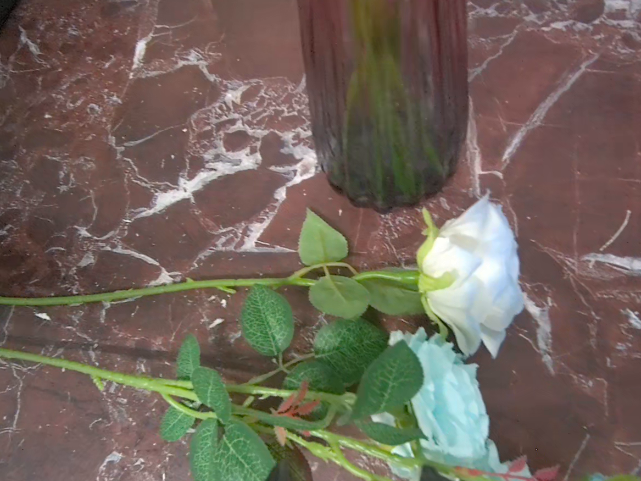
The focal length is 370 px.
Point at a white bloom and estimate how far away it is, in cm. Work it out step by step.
Position in the image: (467, 261)
Edges: (427, 304), (518, 263)
Apparent size = sqrt((518 - 427)**2 + (304 - 263)**2) = 100 px
Physical size ~ 5.0 cm
Distance = focal length * physical size / apparent size = 370 * 5.0 / 100 = 18.5 cm
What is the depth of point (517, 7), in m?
0.313
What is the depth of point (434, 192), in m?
0.257
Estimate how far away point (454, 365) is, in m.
0.180
